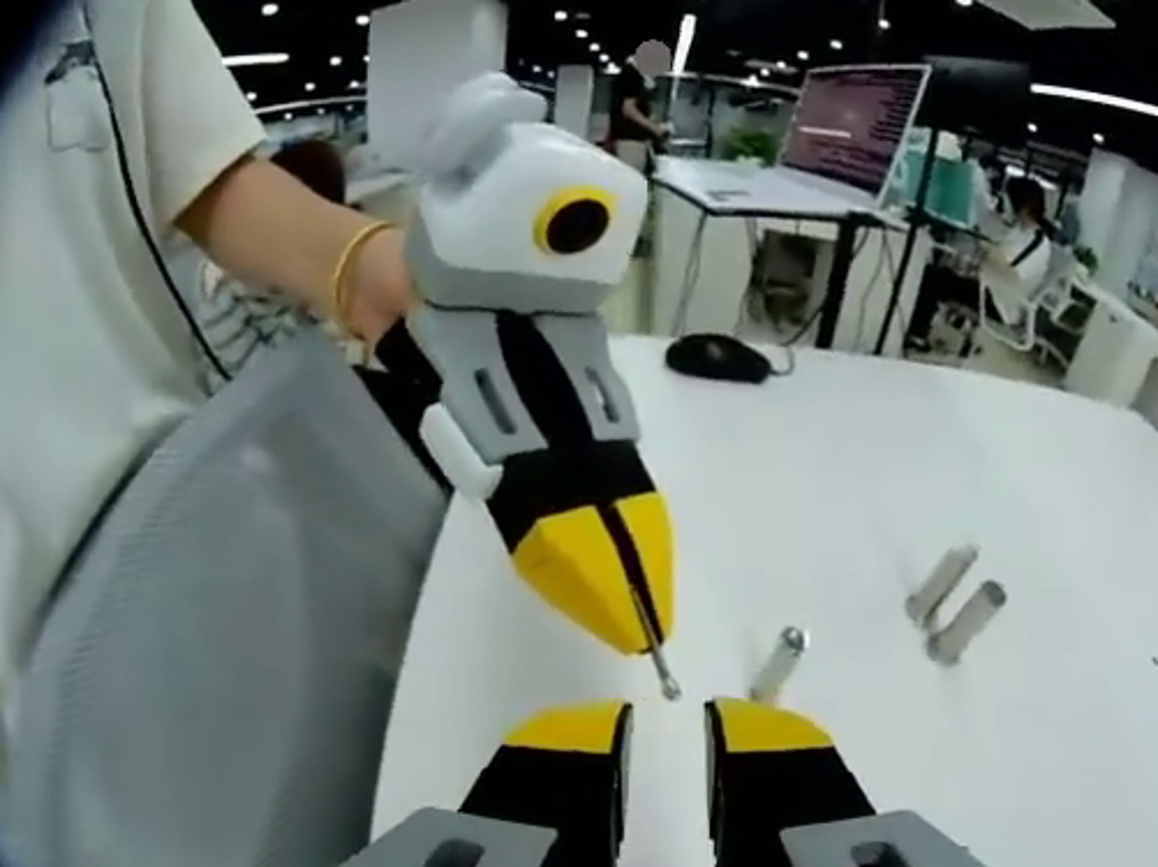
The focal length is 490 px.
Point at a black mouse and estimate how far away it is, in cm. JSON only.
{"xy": [703, 354], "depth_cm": 48.4}
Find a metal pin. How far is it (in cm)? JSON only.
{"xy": [960, 558], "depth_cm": 24.4}
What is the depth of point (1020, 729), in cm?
21.6
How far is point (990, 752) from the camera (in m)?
0.208
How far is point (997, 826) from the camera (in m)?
0.171
